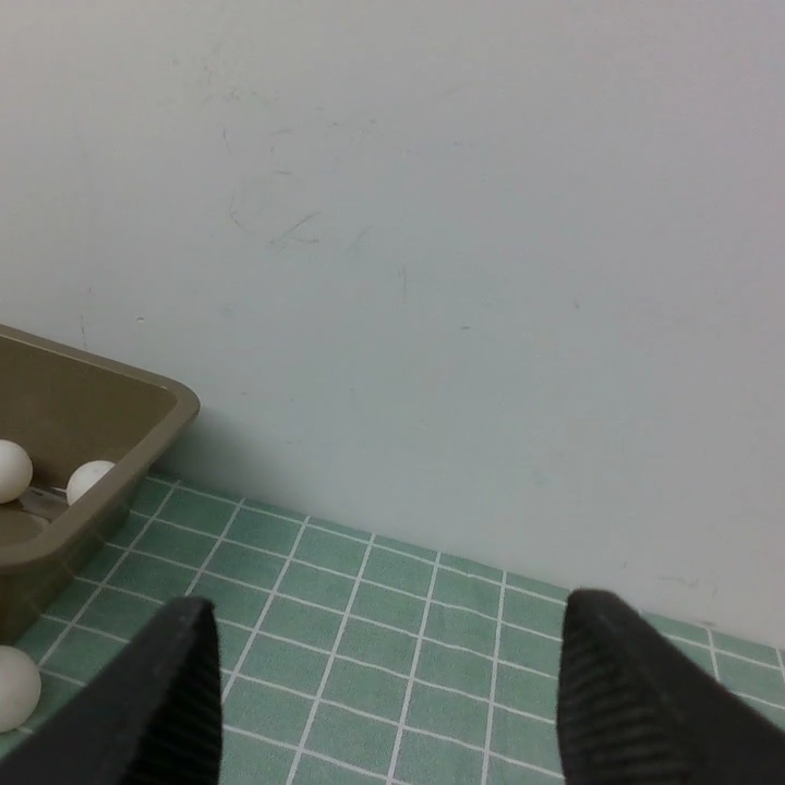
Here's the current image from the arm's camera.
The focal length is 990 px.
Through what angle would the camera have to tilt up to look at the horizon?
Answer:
Roughly 24°
